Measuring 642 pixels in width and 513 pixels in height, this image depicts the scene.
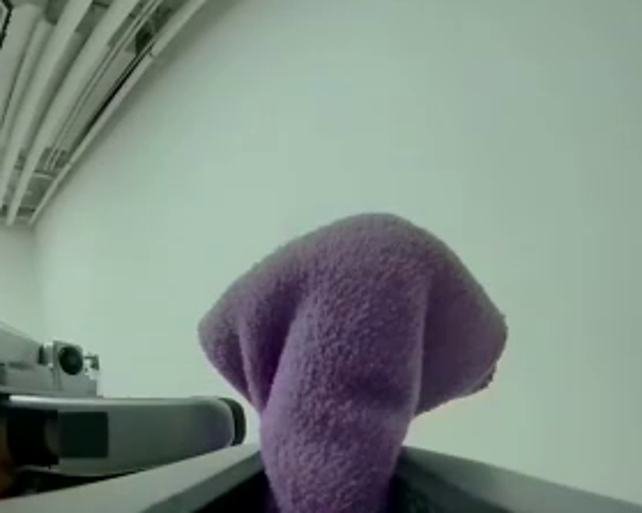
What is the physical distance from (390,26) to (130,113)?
4.467 feet

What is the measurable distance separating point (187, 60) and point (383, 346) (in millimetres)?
1516

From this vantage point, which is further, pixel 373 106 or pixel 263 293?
pixel 373 106

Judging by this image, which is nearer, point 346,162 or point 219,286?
point 346,162

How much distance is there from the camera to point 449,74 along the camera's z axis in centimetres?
65.0

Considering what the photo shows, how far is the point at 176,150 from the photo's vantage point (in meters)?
1.24

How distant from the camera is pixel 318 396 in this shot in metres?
0.07

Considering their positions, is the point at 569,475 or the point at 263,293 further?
the point at 569,475

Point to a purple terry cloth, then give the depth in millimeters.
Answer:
(350, 380), 70 millimeters

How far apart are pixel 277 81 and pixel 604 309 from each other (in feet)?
3.12

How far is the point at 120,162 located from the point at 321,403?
1849mm

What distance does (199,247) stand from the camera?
3.673ft

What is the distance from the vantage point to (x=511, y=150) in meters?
0.58

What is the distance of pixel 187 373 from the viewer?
3.792 ft

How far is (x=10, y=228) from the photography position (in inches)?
106.90

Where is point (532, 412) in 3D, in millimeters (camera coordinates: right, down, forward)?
(375, 273, 524)

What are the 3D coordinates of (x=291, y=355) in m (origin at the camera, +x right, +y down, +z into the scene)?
(-0.007, 0.022, 0.075)

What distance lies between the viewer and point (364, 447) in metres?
0.07
